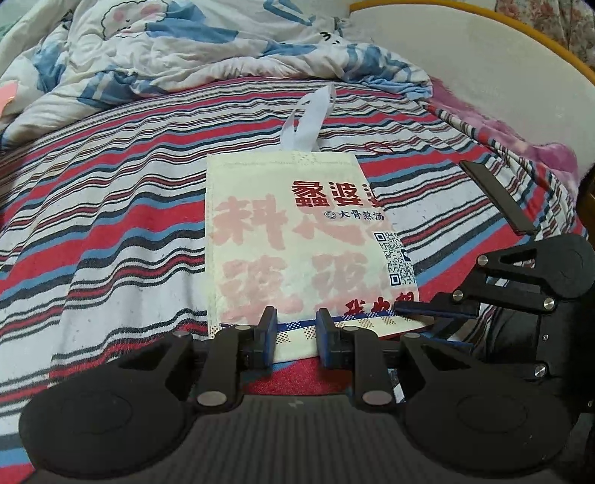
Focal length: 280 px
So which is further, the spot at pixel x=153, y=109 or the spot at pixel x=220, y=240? The spot at pixel x=153, y=109 lies farther out.
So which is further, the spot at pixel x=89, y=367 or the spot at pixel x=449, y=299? The spot at pixel x=449, y=299 lies farther out.
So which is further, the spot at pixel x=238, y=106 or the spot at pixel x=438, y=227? The spot at pixel x=238, y=106 lies farther out.
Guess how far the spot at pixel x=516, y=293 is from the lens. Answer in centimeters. About 12.7 centimetres from the camera.
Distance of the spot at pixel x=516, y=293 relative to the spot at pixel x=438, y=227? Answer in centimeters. About 14.5 centimetres.
